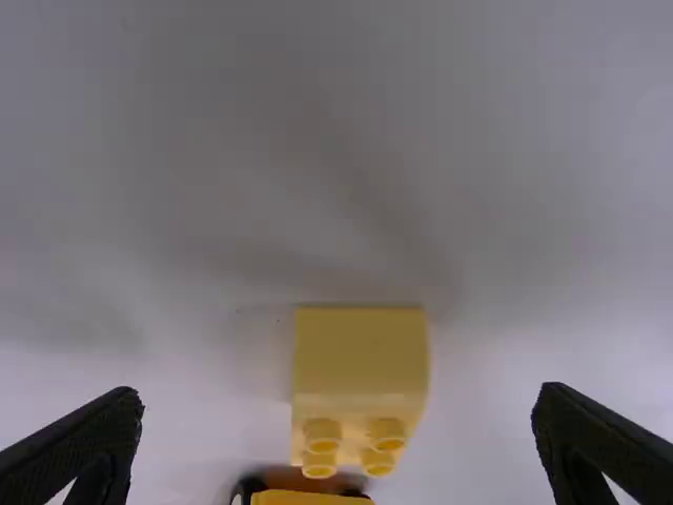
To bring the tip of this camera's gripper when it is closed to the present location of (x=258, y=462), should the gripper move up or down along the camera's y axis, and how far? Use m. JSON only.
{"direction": "down", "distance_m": 0.046}

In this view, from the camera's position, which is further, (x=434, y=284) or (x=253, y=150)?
(x=434, y=284)

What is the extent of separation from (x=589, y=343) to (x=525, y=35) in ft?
0.312

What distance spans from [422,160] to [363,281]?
0.106 ft

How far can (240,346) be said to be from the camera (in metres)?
0.110

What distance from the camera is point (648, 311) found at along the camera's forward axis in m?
0.112

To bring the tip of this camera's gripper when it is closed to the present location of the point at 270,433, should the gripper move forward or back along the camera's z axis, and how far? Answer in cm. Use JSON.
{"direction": "forward", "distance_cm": 5.0}

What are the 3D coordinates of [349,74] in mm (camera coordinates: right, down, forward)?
(2, -29, 64)

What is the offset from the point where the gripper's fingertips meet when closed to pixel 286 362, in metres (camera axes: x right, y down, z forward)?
(-0.015, -0.005, 0.021)

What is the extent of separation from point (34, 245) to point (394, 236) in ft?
0.241

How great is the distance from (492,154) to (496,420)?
113 millimetres

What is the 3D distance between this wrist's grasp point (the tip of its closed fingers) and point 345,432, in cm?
1.4

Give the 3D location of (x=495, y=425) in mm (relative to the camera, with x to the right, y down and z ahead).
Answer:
(59, 63, 153)

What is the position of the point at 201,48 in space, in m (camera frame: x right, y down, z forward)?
(-0.020, -0.031, 0.060)

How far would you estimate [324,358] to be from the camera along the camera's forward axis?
0.318ft

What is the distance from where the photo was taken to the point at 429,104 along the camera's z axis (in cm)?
6.8

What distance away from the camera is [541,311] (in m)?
0.108

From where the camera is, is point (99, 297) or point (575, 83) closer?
point (575, 83)

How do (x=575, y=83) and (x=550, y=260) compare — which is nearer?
(x=575, y=83)

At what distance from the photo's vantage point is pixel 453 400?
0.138 meters

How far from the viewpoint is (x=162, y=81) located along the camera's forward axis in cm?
6.3

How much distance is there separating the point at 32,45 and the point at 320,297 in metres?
0.069

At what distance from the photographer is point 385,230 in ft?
0.283

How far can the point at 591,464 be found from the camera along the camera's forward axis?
0.249ft

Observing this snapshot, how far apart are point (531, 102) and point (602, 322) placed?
0.245 ft
